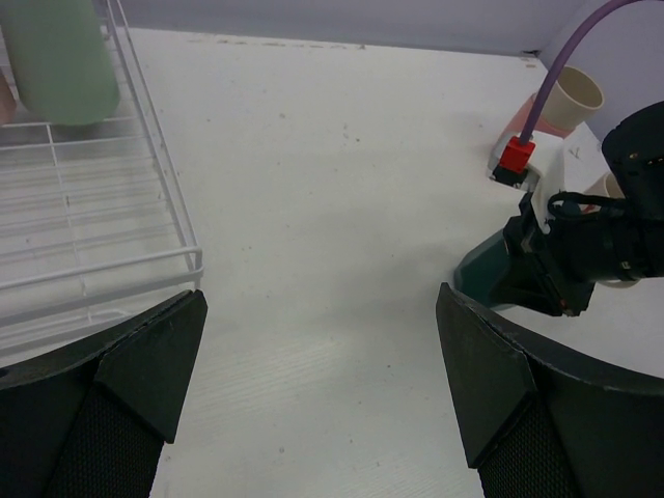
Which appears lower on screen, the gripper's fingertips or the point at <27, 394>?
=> The point at <27, 394>.
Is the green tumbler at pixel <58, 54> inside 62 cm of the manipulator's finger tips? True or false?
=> True.
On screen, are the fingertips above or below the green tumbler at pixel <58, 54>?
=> Below.
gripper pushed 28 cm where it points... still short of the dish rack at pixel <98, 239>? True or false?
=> False.
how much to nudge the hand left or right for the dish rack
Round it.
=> Left by 22 cm.
